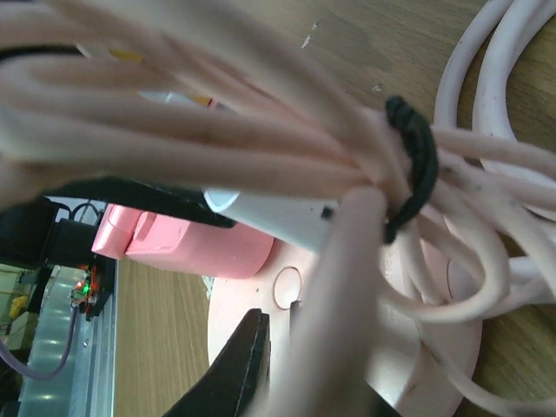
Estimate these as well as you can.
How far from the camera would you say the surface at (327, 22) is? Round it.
0.20 metres, roughly.
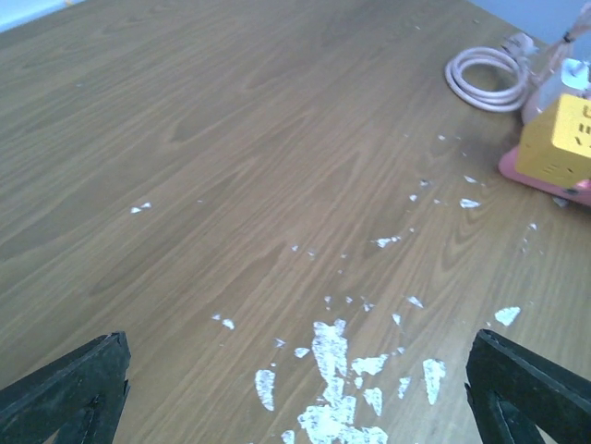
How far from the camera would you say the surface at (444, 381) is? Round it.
0.28 metres, roughly.
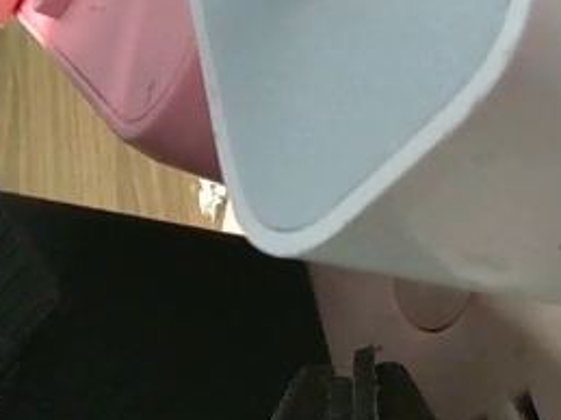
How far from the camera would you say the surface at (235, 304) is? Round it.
0.11 metres, roughly.
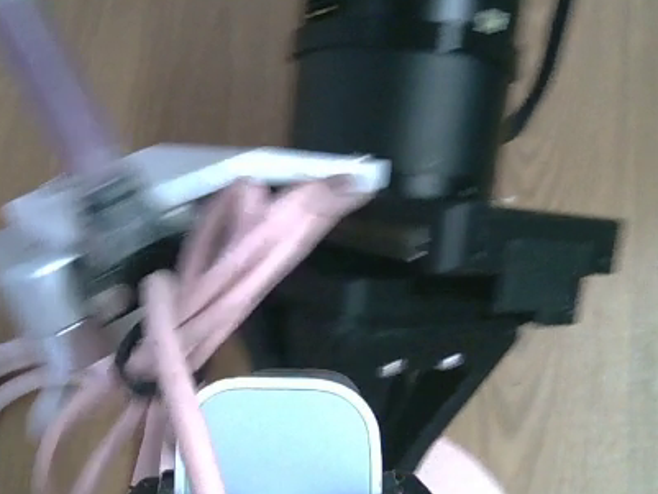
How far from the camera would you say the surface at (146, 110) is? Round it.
0.27 metres, roughly.
